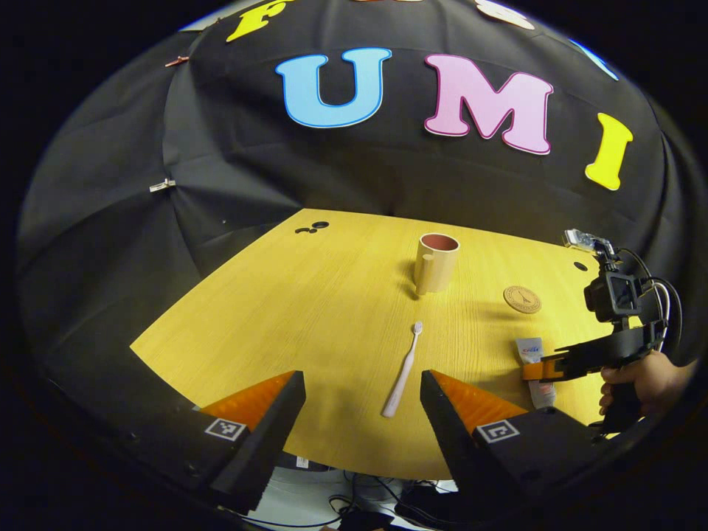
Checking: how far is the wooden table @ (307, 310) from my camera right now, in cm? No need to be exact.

That's 41 cm.

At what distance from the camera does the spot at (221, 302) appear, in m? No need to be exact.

0.41 m.

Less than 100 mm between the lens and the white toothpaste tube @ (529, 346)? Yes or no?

No

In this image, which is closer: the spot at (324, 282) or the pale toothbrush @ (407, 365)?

The pale toothbrush @ (407, 365) is in front.

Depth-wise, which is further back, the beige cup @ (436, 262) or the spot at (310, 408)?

The beige cup @ (436, 262) is the farther one.

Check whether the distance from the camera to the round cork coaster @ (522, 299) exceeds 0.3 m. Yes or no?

Yes

